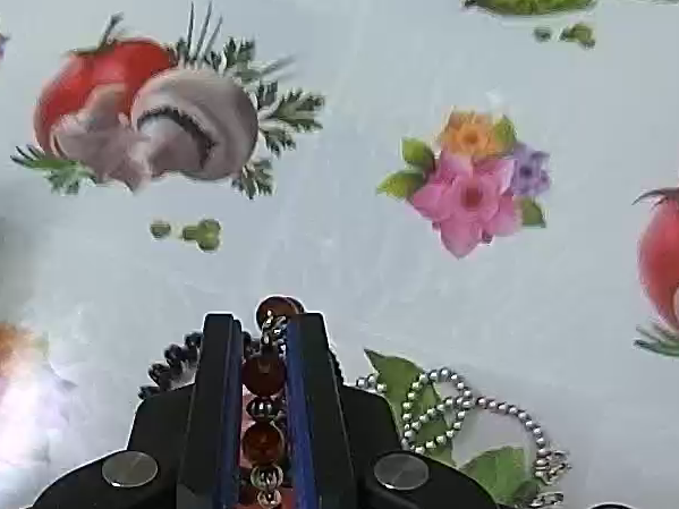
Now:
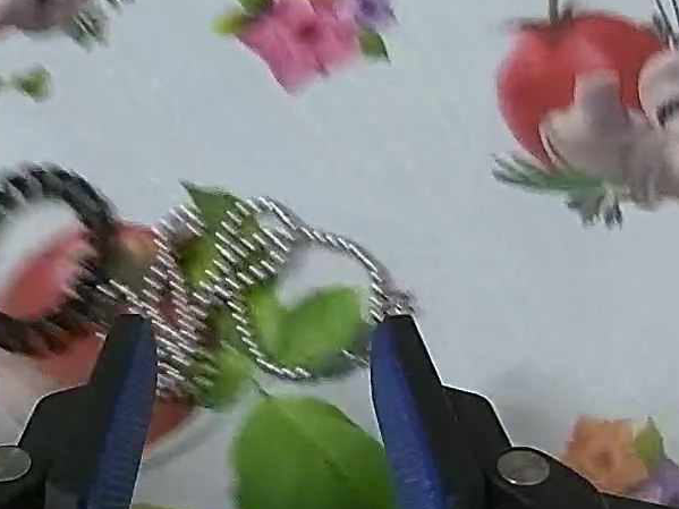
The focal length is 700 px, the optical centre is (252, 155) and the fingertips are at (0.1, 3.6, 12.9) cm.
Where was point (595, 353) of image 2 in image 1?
out of view
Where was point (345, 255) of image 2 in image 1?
[510, 419]
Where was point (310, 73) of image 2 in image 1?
[475, 239]
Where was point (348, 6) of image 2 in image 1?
[507, 171]
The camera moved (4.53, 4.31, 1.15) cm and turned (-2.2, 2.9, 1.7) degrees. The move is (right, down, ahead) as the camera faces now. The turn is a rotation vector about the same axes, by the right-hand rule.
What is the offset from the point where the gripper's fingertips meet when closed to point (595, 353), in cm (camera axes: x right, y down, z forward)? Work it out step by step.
Match in image 1: out of view, so can't triangulate
Depth by eye ≈ 15.8 cm
Right of the camera ≈ 8.7 cm
Down from the camera ≈ 5.0 cm
From the fingertips = (right, down, depth) − fingertips = (8.7, 5.0, 15.8) − (0.1, 3.6, 12.9) = (8.6, 1.4, 2.9) cm
Between the fingers? no
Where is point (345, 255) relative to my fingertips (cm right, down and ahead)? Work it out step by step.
Match in image 1: (510, 419)
Lens distortion: too large to triangulate
Depth by eye ≈ 18.4 cm
Right of the camera = (x − centre x) × depth ÷ focal length = (345 − 252) × 18.4 ÷ 700 = 2.4 cm
Down from the camera = (y − centre y) × depth ÷ focal length = (255 − 155) × 18.4 ÷ 700 = 2.6 cm
From the fingertips = (right, down, depth) − fingertips = (2.4, 2.6, 18.4) − (0.1, 3.6, 12.9) = (2.3, -1.0, 5.5) cm
Between the fingers? no
